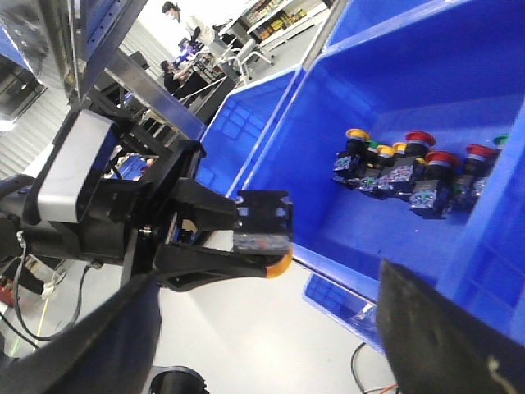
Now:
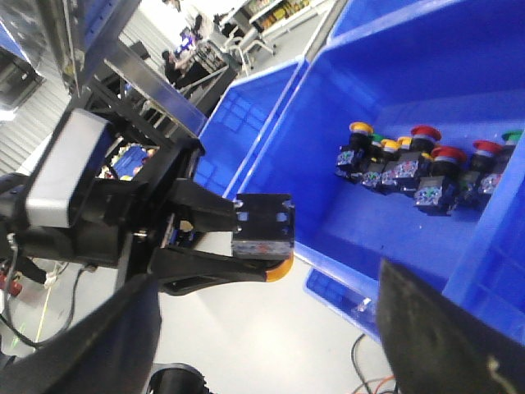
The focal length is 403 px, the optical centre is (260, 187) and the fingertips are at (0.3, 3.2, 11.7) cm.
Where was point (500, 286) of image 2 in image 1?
[491, 281]
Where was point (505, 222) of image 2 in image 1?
[495, 220]
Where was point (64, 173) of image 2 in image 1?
[72, 171]
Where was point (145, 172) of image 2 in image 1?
[147, 172]
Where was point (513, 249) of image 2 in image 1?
[503, 246]
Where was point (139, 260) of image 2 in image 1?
[144, 256]
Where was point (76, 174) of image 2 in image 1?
[84, 172]
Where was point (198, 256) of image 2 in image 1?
[200, 251]
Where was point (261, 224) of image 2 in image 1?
[261, 218]
